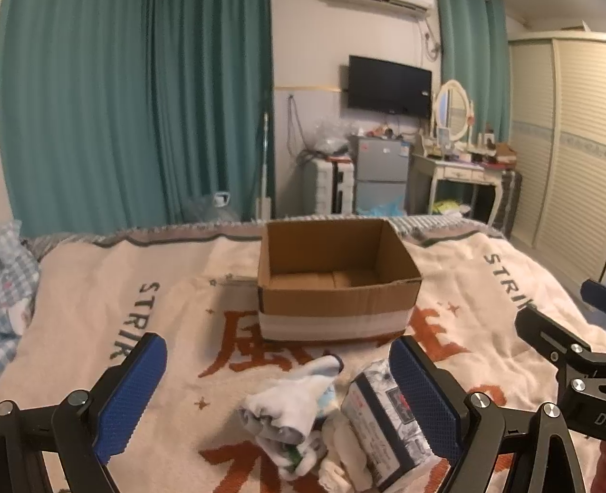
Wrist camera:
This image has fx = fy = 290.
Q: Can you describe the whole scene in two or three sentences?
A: The view is of a bedroom, looking across a bed covered with a cream blanket printed with orange-red characters and dark lettering. An open cardboard box stands on the bed, with some pale fabric items and a packaged item in front of it. Behind the bed are teal curtains, a wall-mounted television, a small grey fridge, a white dressing table with a mirror, and a pale wardrobe with sliding doors.
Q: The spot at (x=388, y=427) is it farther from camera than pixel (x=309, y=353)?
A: Nope
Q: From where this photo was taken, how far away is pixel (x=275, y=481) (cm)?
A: 23.0
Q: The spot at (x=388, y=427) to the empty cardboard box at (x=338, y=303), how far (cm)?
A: 17.5
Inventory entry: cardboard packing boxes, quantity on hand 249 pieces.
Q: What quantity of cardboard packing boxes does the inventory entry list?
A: The entry lists 249 pieces.
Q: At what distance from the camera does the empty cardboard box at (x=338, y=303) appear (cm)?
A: 35.8
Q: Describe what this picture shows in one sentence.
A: An open cardboard box and a small pile of items sit on a printed blanket in a bedroom, with black and blue gripper jaws in the foreground.
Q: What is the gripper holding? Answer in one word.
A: Nothing
